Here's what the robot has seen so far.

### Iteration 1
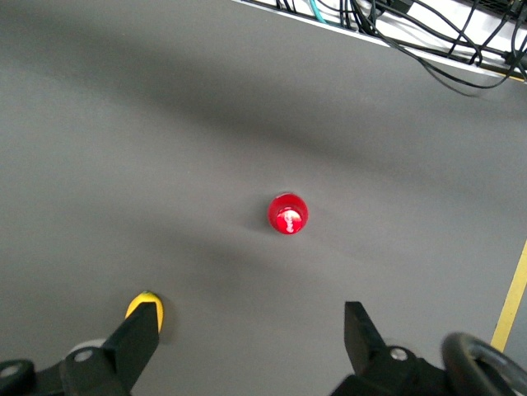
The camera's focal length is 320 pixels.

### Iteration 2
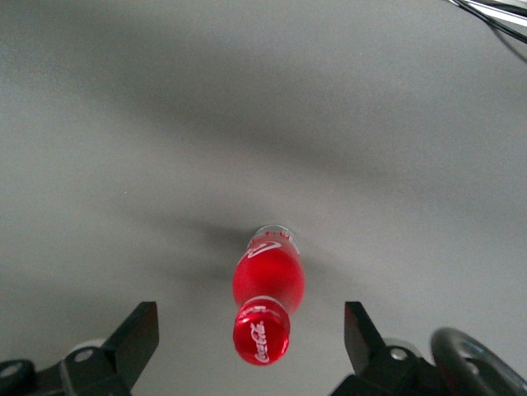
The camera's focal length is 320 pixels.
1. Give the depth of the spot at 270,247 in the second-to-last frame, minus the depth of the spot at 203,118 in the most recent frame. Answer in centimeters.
18.8 cm
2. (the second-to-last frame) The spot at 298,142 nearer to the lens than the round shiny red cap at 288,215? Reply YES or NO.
NO
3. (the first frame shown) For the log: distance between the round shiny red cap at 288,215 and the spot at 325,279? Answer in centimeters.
approx. 22.7 cm
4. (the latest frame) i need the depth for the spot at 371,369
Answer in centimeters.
approx. 8.8 cm
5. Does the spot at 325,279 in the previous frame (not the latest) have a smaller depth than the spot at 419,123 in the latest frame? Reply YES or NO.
NO
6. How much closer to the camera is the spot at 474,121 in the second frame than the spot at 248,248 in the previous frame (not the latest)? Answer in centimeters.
19.6 cm
